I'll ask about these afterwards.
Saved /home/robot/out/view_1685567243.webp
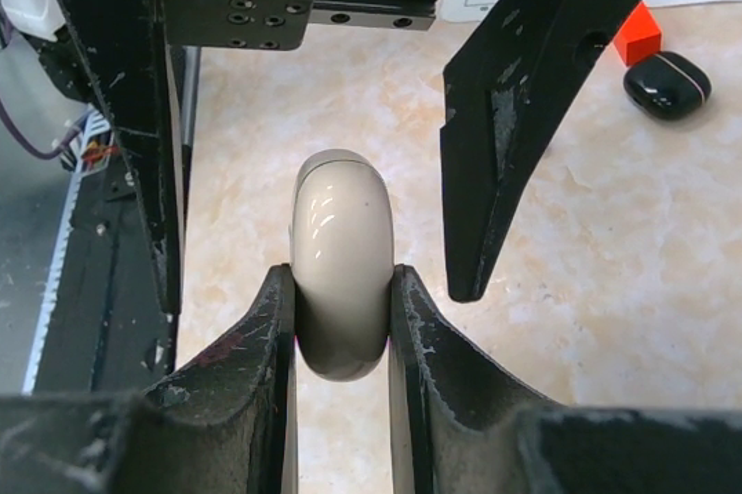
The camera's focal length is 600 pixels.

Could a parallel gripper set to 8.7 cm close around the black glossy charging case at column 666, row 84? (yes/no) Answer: Yes.
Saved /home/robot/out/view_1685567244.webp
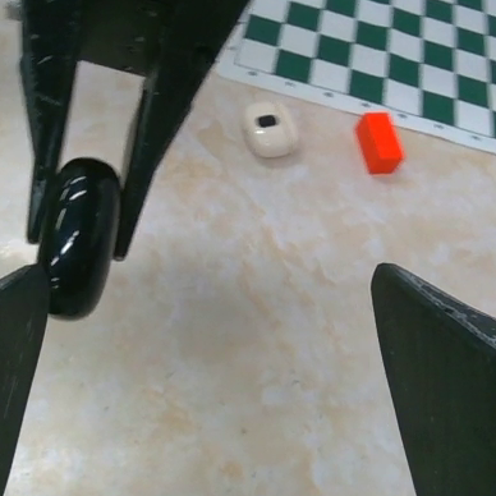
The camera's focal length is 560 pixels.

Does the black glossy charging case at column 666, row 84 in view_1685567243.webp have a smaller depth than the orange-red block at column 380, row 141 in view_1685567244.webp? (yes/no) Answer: Yes.
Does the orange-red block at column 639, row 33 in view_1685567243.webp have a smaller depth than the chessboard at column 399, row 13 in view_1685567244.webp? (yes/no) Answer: Yes.
